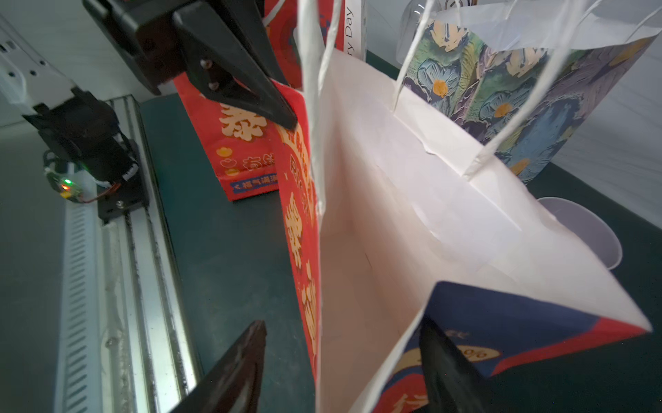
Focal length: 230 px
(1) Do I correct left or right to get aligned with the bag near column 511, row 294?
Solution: Right
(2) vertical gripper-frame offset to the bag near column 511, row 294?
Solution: Up by 3.5 centimetres
